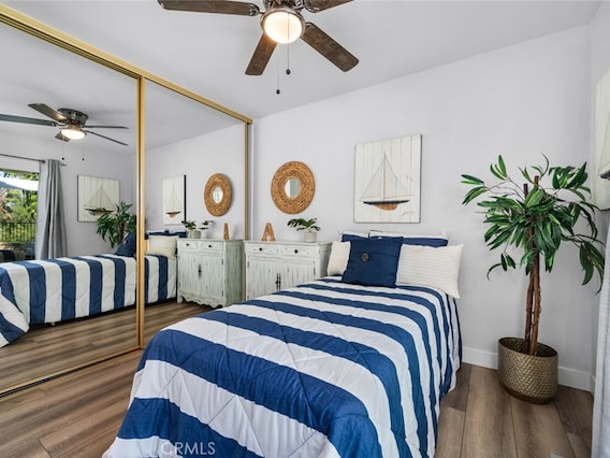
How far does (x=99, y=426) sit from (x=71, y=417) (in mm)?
231

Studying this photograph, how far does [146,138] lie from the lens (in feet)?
9.28

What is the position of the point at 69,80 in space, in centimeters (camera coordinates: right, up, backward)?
(-188, 119, -236)

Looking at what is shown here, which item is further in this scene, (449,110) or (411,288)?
(449,110)

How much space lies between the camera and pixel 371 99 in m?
3.01

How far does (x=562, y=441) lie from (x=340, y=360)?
57.6 inches

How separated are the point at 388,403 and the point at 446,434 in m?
0.92

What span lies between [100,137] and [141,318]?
5.42 ft

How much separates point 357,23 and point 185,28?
4.11 feet

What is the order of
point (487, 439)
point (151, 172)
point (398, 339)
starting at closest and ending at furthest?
point (398, 339), point (487, 439), point (151, 172)

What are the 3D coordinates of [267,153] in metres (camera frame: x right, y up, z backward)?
(-0.49, 0.99, -3.84)

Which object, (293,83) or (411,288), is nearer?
(411,288)

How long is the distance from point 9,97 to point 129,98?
811mm

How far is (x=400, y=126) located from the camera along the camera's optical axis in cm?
283

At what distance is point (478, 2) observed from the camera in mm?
1896

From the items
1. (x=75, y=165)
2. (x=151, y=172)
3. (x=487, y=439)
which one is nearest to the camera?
(x=487, y=439)

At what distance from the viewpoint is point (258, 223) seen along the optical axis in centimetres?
392

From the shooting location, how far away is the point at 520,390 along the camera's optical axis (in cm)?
186

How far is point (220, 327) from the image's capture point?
1395mm

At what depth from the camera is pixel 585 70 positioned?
205cm

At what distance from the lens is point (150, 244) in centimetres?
287

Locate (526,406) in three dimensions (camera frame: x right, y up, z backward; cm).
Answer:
(140, -113, -182)

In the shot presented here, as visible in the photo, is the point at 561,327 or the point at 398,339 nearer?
the point at 398,339
